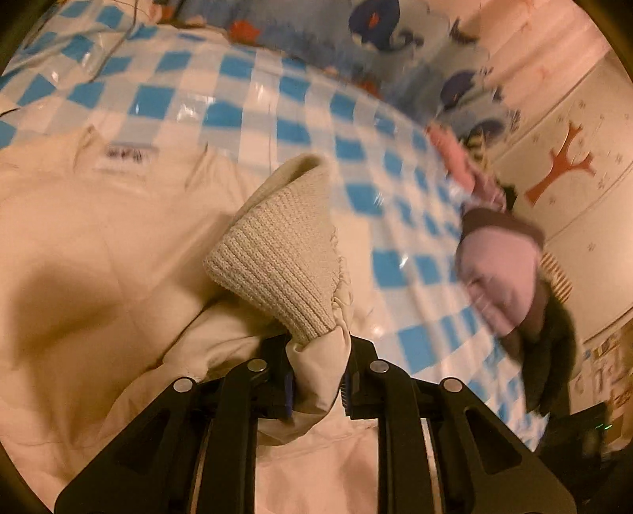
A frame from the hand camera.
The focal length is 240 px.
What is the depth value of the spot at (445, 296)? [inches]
13.7in
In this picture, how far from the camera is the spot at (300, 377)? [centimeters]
7.4cm
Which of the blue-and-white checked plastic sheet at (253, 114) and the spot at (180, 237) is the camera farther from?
the blue-and-white checked plastic sheet at (253, 114)
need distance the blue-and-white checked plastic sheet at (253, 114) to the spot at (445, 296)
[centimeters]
40.0cm
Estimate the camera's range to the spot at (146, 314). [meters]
0.120m
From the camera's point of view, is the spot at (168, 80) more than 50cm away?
nope
